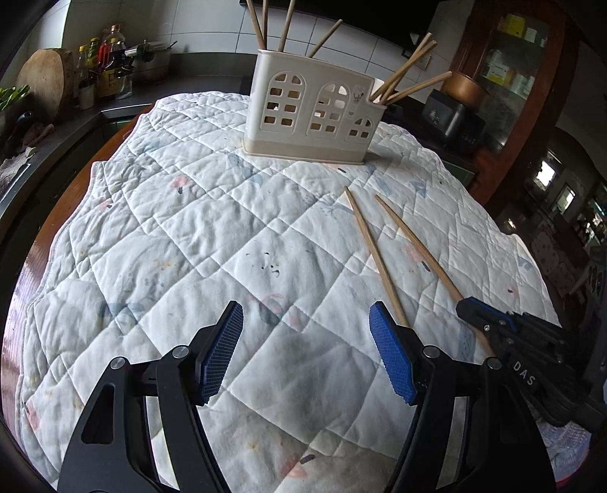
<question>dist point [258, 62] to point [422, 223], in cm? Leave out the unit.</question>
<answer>29.9</answer>
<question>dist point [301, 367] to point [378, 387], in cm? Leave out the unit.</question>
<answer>5.7</answer>
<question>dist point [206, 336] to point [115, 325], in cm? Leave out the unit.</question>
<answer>9.8</answer>
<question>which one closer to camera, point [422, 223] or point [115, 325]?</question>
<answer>point [115, 325]</answer>
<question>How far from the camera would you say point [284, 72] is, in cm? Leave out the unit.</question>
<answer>21.8</answer>
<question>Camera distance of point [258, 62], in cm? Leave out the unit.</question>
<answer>21.7</answer>
